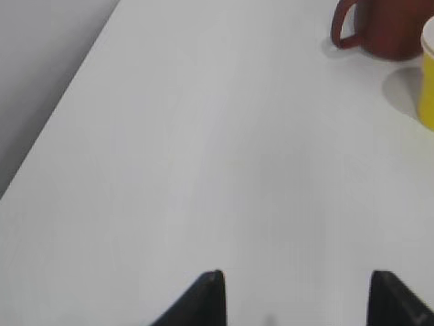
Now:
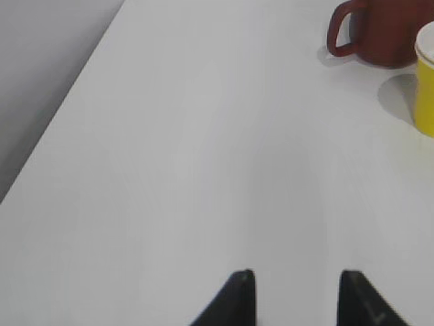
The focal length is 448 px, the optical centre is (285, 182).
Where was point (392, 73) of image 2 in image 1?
[397, 66]
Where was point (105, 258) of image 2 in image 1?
[105, 254]
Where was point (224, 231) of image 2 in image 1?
[225, 227]
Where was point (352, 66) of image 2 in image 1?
[356, 59]
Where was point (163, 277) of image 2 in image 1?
[163, 274]
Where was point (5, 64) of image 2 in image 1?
[5, 56]
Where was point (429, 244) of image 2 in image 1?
[433, 242]
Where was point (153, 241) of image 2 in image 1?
[154, 237]
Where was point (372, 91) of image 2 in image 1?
[376, 84]
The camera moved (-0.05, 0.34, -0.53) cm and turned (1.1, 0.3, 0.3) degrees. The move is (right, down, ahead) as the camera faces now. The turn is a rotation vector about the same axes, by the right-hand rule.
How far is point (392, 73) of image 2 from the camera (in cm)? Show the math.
Match in image 1: (397, 66)
Lens distortion: small
Corrected for the turn = (397, 66) rotated by (-1.1, -0.3, -0.3) degrees = (393, 75)
Parallax in y = 75 - 73 = 2 px, too small to triangulate
Depth by eye ≈ 47.3 cm
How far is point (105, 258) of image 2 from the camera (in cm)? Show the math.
Match in image 1: (105, 254)
Lens distortion: small
Corrected for the turn = (105, 254) rotated by (-1.1, -0.3, -0.3) degrees = (102, 264)
Parallax in y = 264 - 258 = 6 px, too small to triangulate
Depth by eye ≈ 33.5 cm
